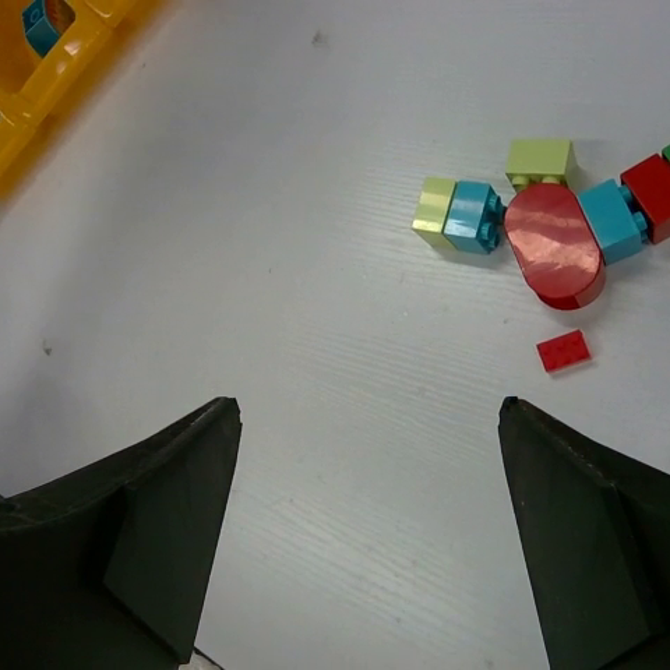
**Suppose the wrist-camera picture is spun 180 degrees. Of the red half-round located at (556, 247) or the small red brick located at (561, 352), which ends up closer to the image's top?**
The small red brick.

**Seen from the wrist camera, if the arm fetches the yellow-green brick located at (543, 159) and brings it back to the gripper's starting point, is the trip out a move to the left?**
No.

